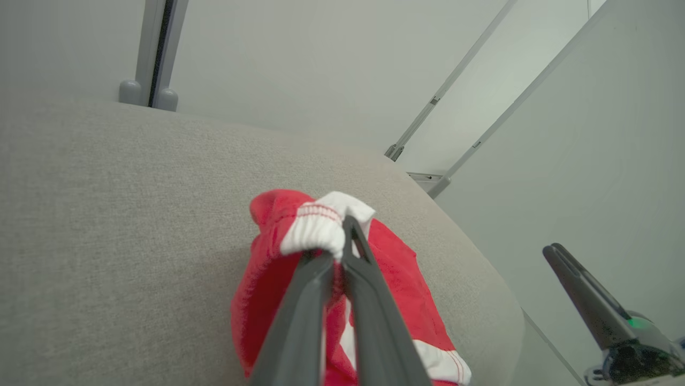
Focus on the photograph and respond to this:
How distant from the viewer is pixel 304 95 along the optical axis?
818 mm

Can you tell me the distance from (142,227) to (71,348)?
0.278 feet

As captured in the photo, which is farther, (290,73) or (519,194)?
(519,194)

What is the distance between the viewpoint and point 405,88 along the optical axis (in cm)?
102.1

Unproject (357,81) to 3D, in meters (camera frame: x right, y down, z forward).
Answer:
(0.047, -0.414, 0.881)

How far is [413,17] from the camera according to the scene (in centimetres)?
79.3

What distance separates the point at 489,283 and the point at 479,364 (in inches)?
8.72

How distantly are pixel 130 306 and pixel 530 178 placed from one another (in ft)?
3.633

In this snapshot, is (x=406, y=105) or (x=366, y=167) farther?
(x=406, y=105)

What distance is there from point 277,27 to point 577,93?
953 mm

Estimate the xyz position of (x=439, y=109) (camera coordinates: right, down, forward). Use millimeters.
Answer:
(447, -445, 1218)

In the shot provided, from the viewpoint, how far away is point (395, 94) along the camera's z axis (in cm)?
102.1

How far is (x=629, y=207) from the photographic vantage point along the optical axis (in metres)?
0.714

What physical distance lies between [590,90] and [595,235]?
1.506 ft

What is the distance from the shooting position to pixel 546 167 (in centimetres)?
87.8

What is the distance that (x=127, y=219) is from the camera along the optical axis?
7.29 inches

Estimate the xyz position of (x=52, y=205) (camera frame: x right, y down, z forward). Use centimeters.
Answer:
(-19.2, 0.0, 16.2)

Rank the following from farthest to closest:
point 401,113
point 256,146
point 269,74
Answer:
point 401,113
point 269,74
point 256,146

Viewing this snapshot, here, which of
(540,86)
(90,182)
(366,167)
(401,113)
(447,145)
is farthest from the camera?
(447,145)

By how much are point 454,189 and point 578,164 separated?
1.360 feet

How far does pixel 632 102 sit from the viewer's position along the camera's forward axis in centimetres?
72.1

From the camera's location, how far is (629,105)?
0.720 meters

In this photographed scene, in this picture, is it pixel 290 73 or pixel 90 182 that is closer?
pixel 90 182
